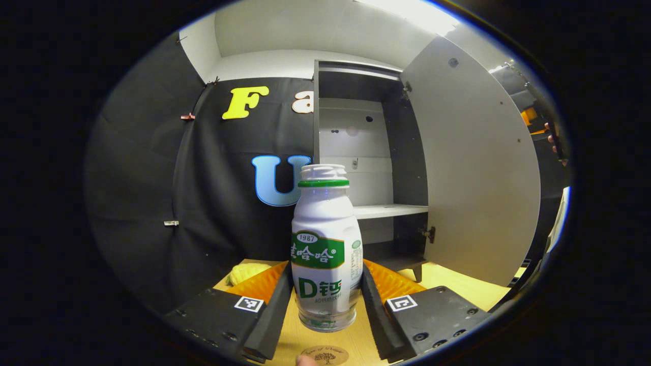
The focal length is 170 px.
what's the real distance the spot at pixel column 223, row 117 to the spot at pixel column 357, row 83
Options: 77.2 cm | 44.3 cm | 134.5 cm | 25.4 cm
77.2 cm
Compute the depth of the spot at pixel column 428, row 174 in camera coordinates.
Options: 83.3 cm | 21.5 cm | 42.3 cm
42.3 cm
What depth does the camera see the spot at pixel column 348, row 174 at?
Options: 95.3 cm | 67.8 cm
67.8 cm
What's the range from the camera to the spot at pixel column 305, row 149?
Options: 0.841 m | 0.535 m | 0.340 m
0.841 m
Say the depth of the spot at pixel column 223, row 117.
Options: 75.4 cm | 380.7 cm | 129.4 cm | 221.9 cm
75.4 cm
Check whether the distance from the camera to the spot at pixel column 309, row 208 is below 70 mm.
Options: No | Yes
No
